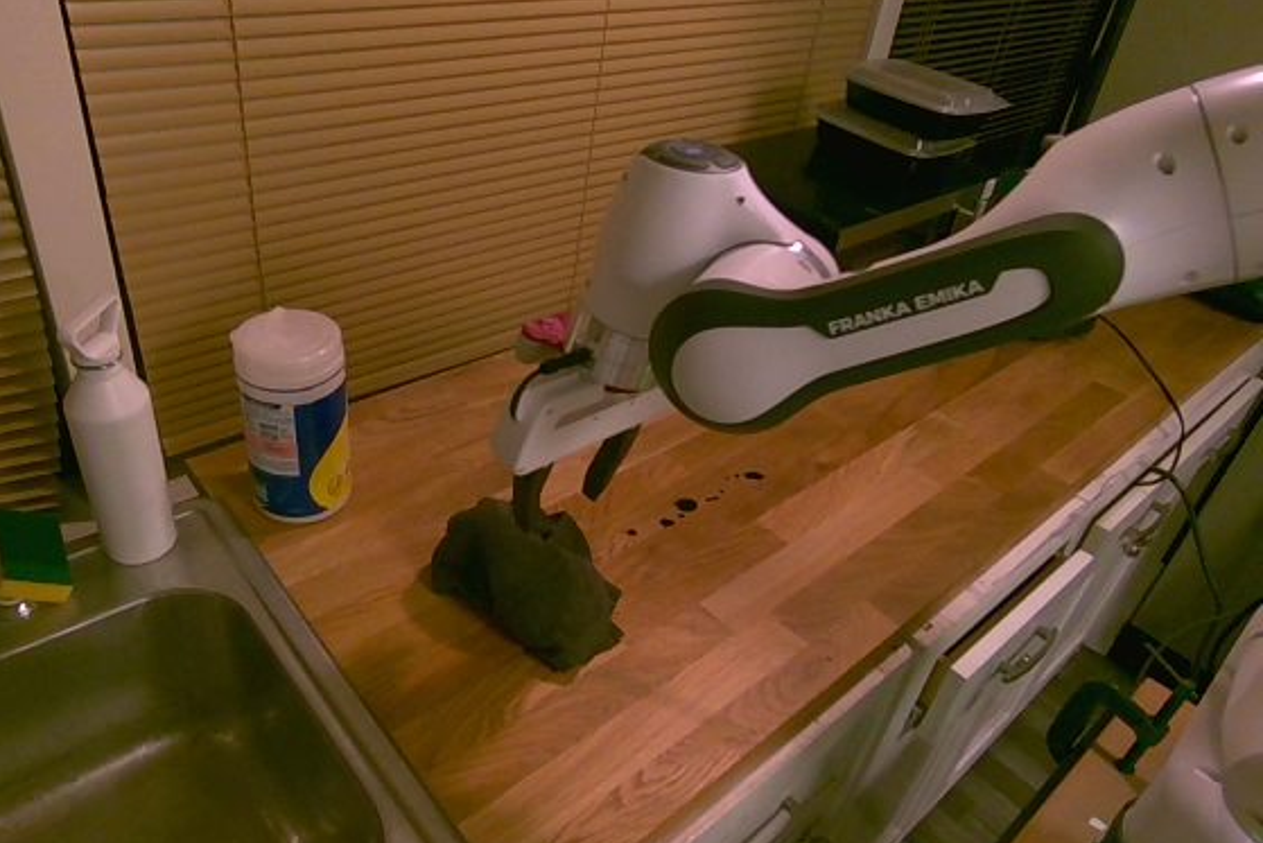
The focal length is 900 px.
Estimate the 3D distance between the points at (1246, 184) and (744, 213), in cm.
26.5
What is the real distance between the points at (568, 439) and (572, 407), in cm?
3.6
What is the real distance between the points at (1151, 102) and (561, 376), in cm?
39.3
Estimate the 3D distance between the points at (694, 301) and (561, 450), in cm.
20.9
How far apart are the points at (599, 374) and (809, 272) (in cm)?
17.1
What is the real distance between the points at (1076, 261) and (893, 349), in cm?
9.9
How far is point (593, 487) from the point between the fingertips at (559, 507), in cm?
4.1
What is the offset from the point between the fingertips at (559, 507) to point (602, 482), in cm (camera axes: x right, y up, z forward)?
4.0, 2.2, 0.9
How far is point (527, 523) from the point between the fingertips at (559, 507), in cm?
5.0
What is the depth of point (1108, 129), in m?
0.490
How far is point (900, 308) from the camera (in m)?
0.496
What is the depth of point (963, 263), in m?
0.480
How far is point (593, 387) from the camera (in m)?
0.685
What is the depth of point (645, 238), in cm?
61.3
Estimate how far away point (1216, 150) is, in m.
0.450
